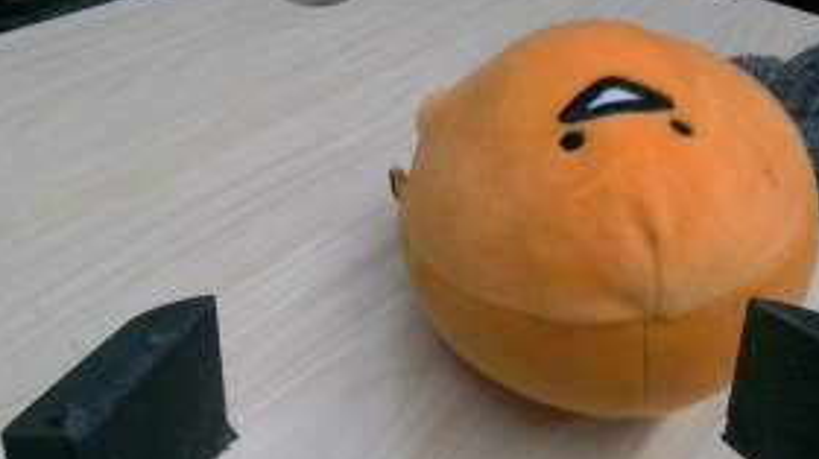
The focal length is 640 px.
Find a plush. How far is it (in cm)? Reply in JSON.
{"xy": [612, 211], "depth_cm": 14.2}
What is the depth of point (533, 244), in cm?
15.0
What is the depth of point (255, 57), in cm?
38.7
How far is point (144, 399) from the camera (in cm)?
7.4
